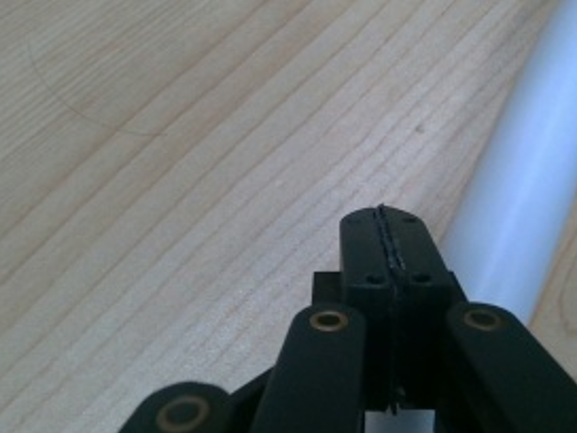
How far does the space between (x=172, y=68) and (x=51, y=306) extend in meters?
0.077

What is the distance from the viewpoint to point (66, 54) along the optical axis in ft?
0.499

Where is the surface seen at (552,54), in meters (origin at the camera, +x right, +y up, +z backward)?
(0.071, 0.044, -0.118)

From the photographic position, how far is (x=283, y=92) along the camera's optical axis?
0.462 feet

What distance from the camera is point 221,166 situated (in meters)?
0.136

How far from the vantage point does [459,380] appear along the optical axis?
65 millimetres

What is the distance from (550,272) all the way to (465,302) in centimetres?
5.9

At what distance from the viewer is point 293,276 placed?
124 mm

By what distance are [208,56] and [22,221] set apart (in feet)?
0.239

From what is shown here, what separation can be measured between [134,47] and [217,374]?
10.3 centimetres

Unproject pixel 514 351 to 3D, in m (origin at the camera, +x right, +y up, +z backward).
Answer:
(0.032, -0.019, -0.061)

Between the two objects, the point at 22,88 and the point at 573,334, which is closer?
the point at 573,334

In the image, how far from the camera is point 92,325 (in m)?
0.126

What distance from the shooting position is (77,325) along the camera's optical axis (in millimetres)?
126

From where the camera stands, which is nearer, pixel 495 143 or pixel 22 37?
pixel 495 143

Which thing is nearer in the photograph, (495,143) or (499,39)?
(495,143)

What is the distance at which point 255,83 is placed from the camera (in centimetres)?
14.3

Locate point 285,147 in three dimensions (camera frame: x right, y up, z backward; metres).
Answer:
(-0.001, 0.020, -0.135)

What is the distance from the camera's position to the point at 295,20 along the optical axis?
14.8cm

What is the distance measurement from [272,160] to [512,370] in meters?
0.091

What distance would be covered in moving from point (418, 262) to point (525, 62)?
9.3 centimetres
